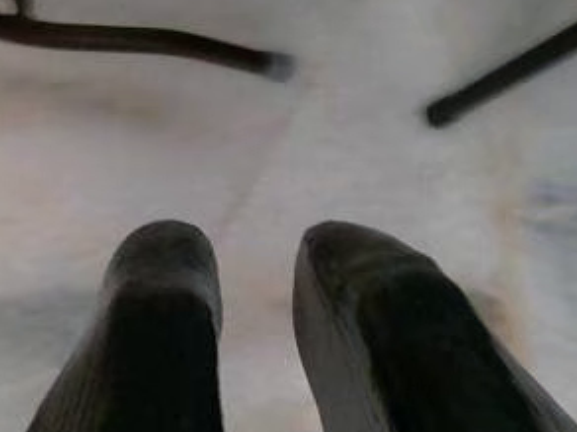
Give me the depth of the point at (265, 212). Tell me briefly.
It's about 70.2 centimeters away.
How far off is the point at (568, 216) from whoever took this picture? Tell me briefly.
It's 71.1 centimeters away.
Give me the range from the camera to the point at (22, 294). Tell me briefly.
67.7 centimeters from the camera.
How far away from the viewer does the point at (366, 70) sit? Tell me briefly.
Estimated at 74.2 centimeters.
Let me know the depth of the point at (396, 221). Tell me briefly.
Approximately 70.4 centimeters.
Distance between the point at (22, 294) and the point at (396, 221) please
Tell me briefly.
About 32.9 centimeters.
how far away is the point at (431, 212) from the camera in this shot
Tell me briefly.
Somewhere near 70.8 centimeters.
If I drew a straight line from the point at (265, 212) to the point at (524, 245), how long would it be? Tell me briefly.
Around 21.6 centimeters.
